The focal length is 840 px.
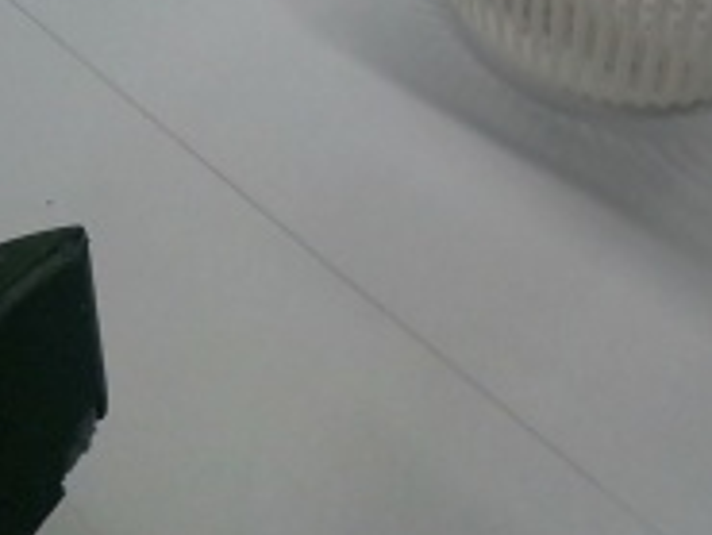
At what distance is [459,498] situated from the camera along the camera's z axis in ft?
0.674

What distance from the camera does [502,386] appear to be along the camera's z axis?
216mm

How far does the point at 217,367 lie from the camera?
0.233 meters

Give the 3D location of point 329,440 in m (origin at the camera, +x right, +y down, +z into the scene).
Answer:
(-0.006, 0.044, 0.218)

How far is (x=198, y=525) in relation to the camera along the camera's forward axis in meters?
0.214

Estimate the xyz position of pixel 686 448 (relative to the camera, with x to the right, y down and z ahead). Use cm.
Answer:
(8.1, 4.4, 20.1)

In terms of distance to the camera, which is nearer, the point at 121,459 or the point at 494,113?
the point at 121,459

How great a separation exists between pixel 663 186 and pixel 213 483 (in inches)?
5.83

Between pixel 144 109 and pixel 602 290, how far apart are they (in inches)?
6.35

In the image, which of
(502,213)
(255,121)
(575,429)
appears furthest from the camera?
(255,121)

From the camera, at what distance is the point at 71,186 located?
273 mm

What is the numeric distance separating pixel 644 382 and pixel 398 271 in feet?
0.240

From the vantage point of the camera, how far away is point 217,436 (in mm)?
224

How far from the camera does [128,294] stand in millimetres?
249

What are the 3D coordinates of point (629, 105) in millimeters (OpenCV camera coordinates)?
(85, -50, 250)

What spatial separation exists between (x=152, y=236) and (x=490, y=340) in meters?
0.107

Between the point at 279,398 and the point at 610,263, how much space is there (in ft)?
0.318

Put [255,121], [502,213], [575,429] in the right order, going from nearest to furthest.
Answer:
[575,429]
[502,213]
[255,121]

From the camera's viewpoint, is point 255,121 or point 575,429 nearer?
point 575,429

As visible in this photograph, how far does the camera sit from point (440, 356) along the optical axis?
22.3cm

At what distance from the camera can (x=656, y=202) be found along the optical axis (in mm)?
233

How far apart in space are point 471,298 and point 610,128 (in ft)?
0.231

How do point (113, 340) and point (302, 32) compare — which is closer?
point (113, 340)
